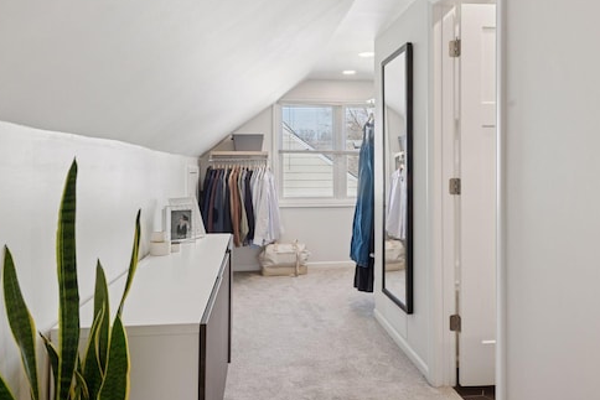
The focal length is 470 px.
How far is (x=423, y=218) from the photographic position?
2.75 meters

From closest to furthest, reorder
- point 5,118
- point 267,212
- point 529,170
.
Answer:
1. point 5,118
2. point 529,170
3. point 267,212

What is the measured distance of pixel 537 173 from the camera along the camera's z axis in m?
1.60

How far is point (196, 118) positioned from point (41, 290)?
1.79 m

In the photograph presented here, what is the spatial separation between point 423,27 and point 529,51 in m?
1.15

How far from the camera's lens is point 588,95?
133 cm

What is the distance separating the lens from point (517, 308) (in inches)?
69.2

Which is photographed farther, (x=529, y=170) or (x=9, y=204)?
(x=529, y=170)

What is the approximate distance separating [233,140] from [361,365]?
10.9 ft

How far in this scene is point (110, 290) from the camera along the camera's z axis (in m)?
1.86

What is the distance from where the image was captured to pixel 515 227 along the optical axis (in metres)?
1.76

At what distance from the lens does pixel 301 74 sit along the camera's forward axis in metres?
4.85

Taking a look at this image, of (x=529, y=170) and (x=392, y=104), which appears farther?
(x=392, y=104)

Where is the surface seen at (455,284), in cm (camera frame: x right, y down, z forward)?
(87, 47, 264)

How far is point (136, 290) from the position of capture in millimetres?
1741

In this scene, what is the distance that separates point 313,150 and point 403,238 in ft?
10.1

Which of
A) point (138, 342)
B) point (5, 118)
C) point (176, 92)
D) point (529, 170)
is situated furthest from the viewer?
point (176, 92)

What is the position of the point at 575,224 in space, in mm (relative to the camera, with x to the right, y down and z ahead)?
(844, 75, 1416)

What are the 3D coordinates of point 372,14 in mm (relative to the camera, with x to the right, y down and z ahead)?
(496, -1269, 3143)

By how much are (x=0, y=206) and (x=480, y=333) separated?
7.86 ft

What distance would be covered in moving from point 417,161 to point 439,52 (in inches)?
25.7

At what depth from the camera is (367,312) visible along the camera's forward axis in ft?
13.2

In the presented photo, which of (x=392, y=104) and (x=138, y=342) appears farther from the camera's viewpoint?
(x=392, y=104)
